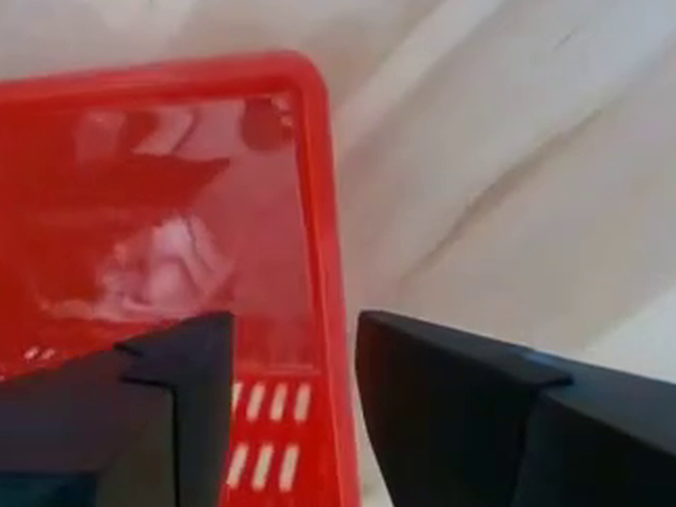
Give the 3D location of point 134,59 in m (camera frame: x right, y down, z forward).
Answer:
(-0.057, -0.055, 0.182)

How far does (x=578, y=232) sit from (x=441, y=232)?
35 millimetres

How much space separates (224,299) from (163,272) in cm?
2.0

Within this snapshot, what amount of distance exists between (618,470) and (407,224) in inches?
5.64

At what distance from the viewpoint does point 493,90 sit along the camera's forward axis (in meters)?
0.177

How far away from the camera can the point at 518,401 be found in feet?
0.213

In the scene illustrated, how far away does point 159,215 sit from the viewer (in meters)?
0.195

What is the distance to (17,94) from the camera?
132mm

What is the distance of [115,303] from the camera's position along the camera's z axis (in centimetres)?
20.7

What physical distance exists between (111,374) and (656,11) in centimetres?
15.6

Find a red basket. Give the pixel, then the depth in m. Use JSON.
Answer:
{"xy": [42, 268], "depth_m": 0.205}

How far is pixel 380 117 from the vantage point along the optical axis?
0.598 ft

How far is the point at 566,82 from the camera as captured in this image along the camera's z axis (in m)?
0.175

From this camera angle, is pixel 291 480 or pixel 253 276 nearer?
pixel 291 480

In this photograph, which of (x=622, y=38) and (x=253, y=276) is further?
(x=253, y=276)

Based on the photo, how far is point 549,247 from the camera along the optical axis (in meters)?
0.190

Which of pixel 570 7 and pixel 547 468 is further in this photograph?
pixel 570 7

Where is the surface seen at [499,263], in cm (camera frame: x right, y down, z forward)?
(4.3, 0.3, 19.3)
